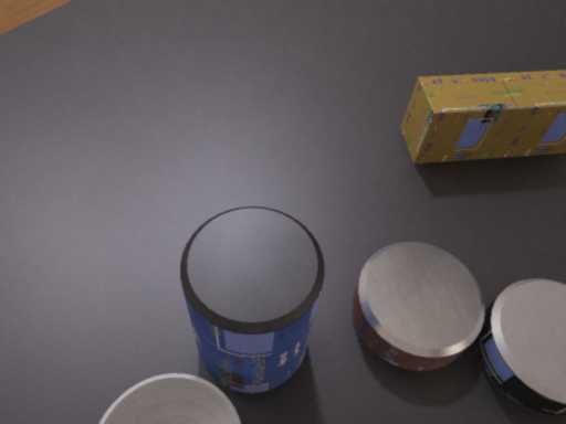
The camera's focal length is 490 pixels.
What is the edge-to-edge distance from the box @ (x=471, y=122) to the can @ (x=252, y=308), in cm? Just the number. 18
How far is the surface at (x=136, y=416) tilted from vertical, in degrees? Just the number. 37
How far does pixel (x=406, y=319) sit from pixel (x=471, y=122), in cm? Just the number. 18
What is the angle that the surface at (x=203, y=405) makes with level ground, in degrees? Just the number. 53
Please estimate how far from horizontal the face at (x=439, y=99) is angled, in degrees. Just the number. 0
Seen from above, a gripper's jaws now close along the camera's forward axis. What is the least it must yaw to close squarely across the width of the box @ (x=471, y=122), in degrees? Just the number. 8
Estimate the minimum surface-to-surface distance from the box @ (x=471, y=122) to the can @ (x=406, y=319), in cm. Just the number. 10
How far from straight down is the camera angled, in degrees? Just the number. 35
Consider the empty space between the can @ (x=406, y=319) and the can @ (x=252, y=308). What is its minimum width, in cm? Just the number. 4
